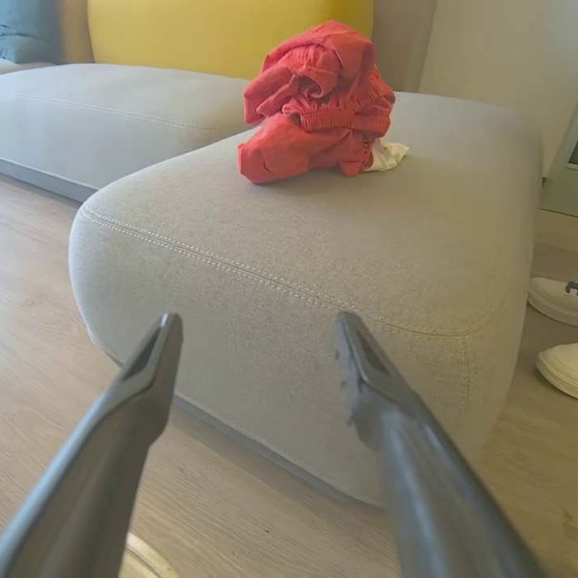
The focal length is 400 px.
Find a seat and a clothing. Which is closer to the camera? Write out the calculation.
Seat: at (320, 240), depth ≈ 40.2 cm
Clothing: at (315, 105), depth ≈ 44.7 cm
Comparison: 40.2 < 44.7
Closer to the camera: seat
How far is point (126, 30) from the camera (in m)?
1.470
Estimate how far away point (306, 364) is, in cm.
37.6
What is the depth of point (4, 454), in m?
0.582
